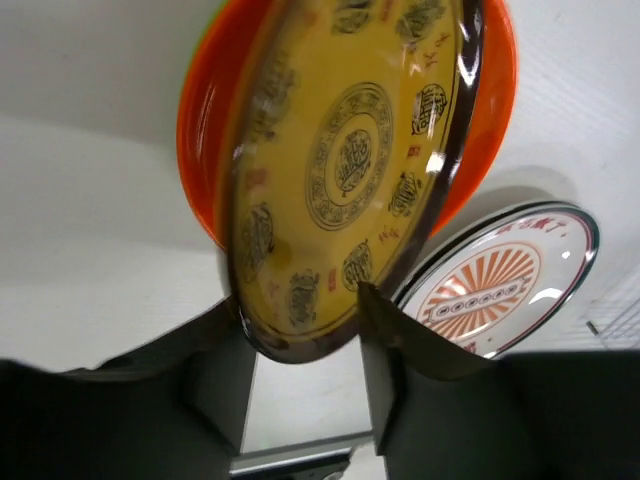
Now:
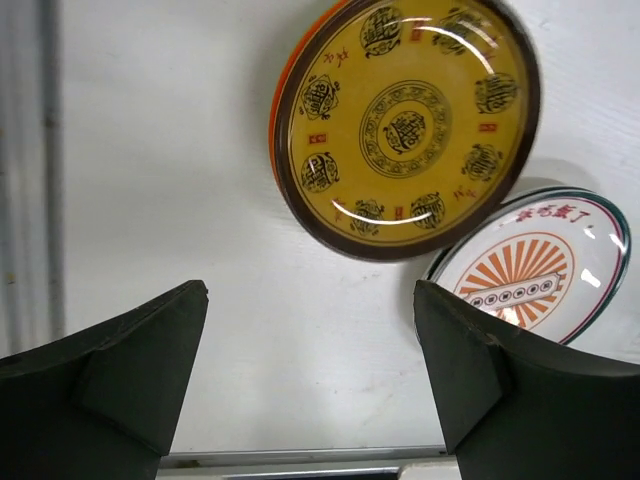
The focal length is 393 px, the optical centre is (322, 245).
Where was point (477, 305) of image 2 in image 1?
[443, 313]
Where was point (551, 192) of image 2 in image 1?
[533, 208]
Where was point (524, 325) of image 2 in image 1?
[484, 326]
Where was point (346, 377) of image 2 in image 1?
[304, 386]
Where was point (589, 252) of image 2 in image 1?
[557, 257]
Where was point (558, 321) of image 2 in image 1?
[516, 320]
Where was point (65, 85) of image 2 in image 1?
out of view
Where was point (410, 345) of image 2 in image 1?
hidden
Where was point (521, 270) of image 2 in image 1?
[491, 278]
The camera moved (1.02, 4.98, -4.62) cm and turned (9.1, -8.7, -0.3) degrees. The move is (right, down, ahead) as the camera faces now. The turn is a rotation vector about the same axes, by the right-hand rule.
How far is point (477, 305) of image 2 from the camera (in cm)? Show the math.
Same point in image 1: (443, 313)
Lens distortion: small
Corrected for the turn = (443, 313) rotated by (-9.1, 8.7, 0.3) degrees = (519, 387)
Shift in y = 387 - 305 = 82 px
Pixels from centre = 387 - 245 = 142 px
Depth = (focal length × move down - pixels from centre × move ahead) / shift = (393 × 4.98 - 142 × (-4.62)) / 82 = (1957.14 - (-656.04)) / 82 = 2613.18 / 82 = 31.9 cm
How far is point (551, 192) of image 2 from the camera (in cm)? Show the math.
Same point in image 1: (533, 208)
Lens distortion: small
Corrected for the turn = (533, 208) rotated by (-9.1, 8.7, 0.3) degrees = (617, 271)
Shift in y = 271 - 192 = 79 px
Pixels from centre = 271 - 245 = 26 px
Depth = (focal length × move down - pixels from centre × move ahead) / shift = (393 × 4.98 - 26 × (-4.62)) / 79 = (1957.14 - (-120.12)) / 79 = 2077.26 / 79 = 26.3 cm
